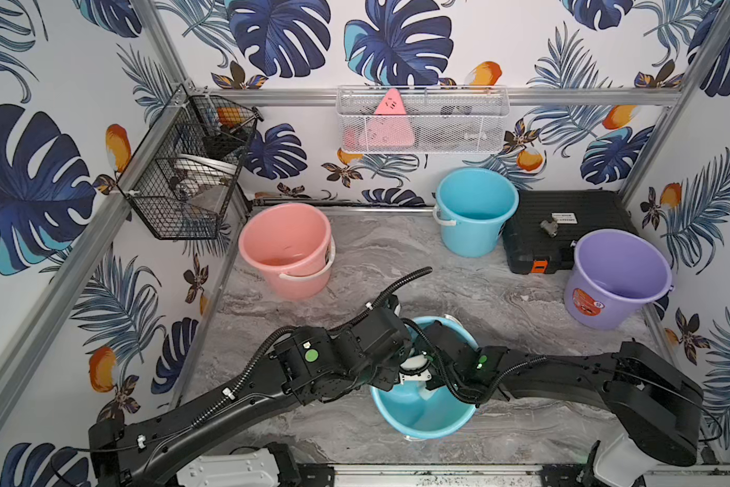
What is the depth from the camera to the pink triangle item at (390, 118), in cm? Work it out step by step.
True size ≈ 13.7 cm
Edges: (390, 89), (390, 147)
Size in the image = 147 - 89 = 58 px
Focal length ≈ 390 px
Distance from the camera = focal length · true size / size in the image = 390 · 13.7 / 58 = 92.1 cm
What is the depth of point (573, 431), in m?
0.84
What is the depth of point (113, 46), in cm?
74.3
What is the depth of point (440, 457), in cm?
80.2
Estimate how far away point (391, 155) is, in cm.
111.5
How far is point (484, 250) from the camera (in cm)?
111.0
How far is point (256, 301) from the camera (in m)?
1.03
